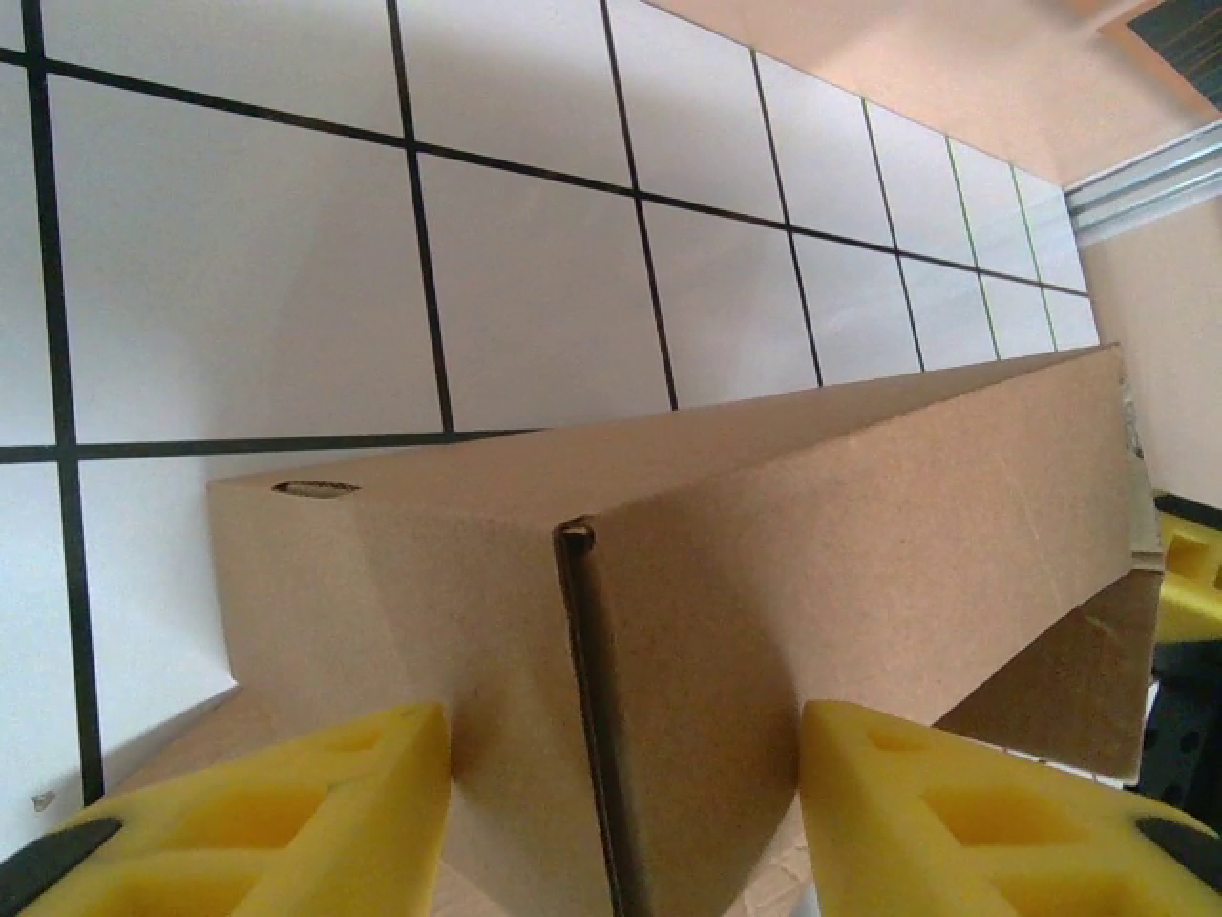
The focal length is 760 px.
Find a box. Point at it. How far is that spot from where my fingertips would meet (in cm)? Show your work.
Where the fingertips would meet: at (618, 738), depth ≈ 9.4 cm
Box: at (621, 600), depth ≈ 7.7 cm
Forward = object depth - fingertip depth = 7.7 - 9.4 = -1.7 cm
Right of the fingertips ≈ 0.0 cm
Down from the fingertips ≈ -2.0 cm
Straight-line distance = √(forward² + right² + down²) = √((-1.7)² + 0.0² + (-2.0)²) = 2.6 cm
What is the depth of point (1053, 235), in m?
0.599
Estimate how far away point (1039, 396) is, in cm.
15.5
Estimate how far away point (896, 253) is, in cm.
43.8
